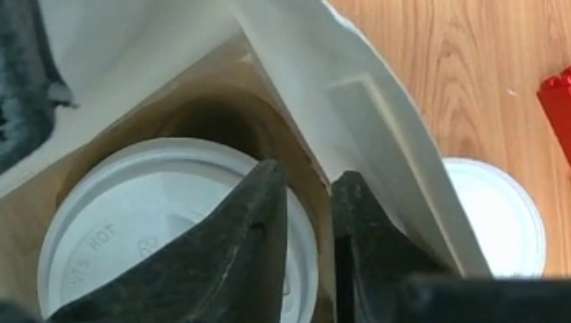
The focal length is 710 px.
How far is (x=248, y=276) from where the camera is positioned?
0.316 feet

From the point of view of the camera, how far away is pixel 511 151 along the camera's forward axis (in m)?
0.400

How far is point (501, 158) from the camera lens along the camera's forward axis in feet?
1.307

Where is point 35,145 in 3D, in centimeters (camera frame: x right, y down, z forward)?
(-2.1, -0.2, 6.1)

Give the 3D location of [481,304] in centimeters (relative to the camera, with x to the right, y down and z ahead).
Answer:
(1.0, 0.7, 3.4)

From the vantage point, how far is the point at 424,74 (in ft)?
1.269

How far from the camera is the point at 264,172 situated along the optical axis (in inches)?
5.58

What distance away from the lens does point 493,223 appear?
36.0 cm

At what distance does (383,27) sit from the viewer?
0.380m

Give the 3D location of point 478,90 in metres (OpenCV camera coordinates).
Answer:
(0.111, -0.040, 0.395)

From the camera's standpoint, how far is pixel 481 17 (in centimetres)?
39.5

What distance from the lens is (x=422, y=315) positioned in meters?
0.034
